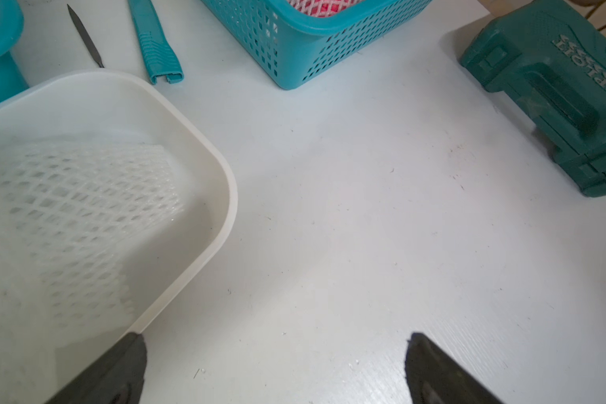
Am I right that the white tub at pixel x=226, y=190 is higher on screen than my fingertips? yes
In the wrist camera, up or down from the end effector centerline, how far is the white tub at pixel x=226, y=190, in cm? 1.1 cm up
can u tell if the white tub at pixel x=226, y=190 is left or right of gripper left
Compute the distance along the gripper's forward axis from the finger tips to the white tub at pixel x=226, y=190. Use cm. 9.8 cm
